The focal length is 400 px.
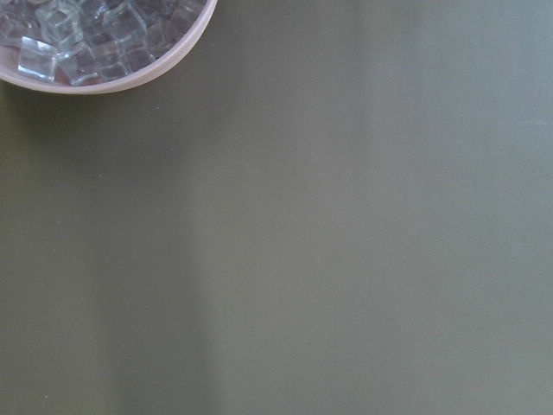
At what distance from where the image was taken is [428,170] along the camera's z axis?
35.0 centimetres

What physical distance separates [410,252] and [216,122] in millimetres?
205

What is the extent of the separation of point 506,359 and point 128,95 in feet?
1.342

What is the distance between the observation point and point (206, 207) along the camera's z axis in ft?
1.134

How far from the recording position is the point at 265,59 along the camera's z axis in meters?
0.340

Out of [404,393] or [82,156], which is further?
[404,393]

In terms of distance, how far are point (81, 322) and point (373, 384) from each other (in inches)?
10.41

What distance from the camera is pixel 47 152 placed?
13.32 inches

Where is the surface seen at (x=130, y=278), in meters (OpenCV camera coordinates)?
(-0.128, 0.063, 0.347)

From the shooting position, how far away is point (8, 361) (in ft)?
1.143

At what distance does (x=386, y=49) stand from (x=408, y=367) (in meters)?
0.281

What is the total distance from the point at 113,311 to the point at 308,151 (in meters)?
0.220

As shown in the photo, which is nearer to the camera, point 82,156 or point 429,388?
point 82,156

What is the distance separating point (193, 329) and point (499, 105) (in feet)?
1.092

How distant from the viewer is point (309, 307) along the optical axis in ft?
1.161

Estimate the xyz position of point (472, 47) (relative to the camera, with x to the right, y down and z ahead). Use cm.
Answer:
(16.8, -13.7, 34.5)

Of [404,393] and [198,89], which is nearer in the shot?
[198,89]

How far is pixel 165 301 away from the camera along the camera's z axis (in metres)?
0.350

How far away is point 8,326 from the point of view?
347mm

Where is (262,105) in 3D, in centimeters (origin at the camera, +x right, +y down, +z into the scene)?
(-1.3, -8.7, 34.2)

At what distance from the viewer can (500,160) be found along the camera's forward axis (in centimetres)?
35.1
